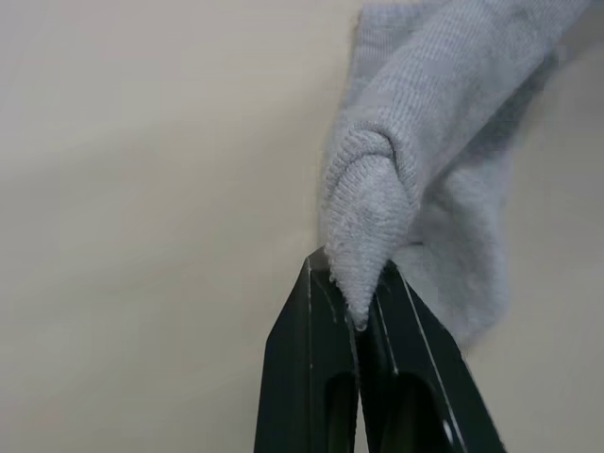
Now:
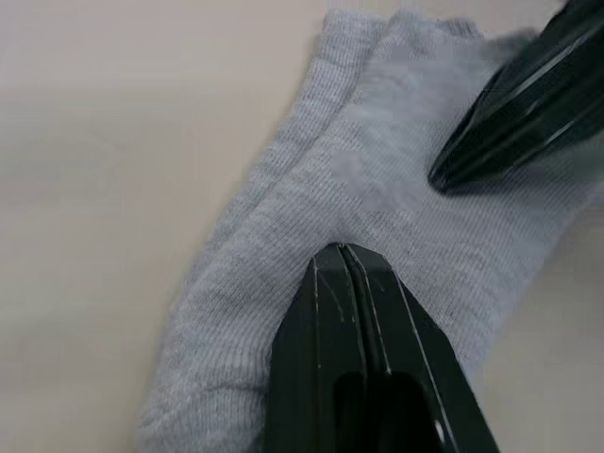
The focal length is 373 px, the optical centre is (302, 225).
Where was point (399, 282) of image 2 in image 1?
on the gripper
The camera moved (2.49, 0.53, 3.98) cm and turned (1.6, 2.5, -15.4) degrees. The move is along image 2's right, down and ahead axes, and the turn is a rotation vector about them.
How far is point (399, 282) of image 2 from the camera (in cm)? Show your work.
In image 1: it moves with the camera, so can't triangulate
Depth by eye ≈ 7.3 cm
